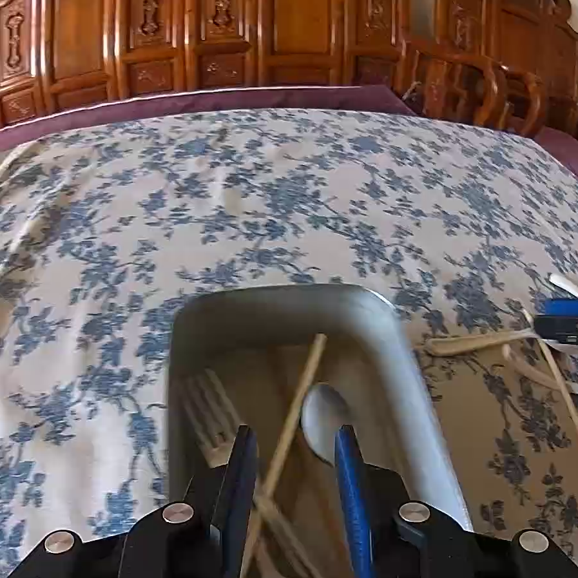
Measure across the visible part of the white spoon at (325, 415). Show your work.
Actual span ≈ 3.5 cm
Edges: (310, 447), (338, 391)
Apparent span = √((338 − 310)² + (447 − 391)²) = 63 px
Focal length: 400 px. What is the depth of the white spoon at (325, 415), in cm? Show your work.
Distance = focal length × actual span ÷ apparent span = 400 × 3.5 ÷ 63 = 22.2 cm
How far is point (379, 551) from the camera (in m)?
0.068
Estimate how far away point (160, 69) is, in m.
0.961
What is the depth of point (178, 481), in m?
0.159
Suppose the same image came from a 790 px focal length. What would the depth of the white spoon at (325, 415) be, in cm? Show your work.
Distance = focal length × actual span ÷ apparent span = 790 × 3.5 ÷ 63 = 43.9 cm
